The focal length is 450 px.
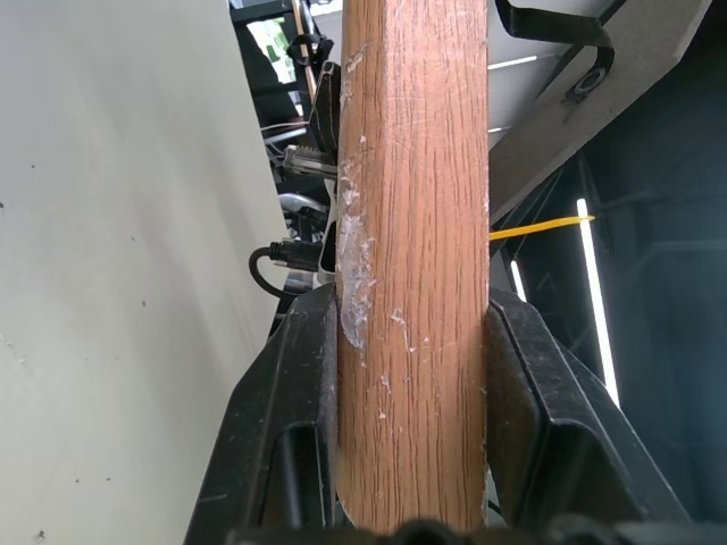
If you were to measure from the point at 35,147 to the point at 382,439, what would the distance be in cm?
23.5

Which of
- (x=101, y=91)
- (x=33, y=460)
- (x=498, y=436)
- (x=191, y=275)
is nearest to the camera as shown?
(x=498, y=436)

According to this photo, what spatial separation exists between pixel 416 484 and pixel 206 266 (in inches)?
13.30

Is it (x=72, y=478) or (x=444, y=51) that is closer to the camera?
(x=444, y=51)

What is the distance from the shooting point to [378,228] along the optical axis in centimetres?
8.2

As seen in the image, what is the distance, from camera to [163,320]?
11.75 inches

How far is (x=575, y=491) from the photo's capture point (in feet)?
0.20

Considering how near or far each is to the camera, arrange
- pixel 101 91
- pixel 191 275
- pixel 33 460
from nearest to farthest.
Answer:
pixel 33 460
pixel 101 91
pixel 191 275

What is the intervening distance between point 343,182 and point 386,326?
30mm

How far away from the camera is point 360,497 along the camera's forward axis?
81 mm

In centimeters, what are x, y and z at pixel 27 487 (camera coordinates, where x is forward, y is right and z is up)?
(18.0, -13.5, -8.7)

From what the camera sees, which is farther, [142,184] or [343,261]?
[142,184]

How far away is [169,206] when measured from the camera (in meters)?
0.34

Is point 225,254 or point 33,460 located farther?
point 225,254

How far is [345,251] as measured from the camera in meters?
0.09

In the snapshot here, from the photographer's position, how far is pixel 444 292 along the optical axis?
0.265ft

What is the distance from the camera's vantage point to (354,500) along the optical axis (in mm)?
82

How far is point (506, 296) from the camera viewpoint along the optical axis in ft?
0.29

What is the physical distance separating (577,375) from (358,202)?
0.156 ft

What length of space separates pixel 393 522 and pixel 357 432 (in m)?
0.02

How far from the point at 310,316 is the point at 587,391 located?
0.05 meters

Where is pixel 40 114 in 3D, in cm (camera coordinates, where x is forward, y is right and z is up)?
(22.5, -16.3, 8.2)

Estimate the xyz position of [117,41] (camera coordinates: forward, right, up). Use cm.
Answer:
(31.1, -17.1, 16.4)
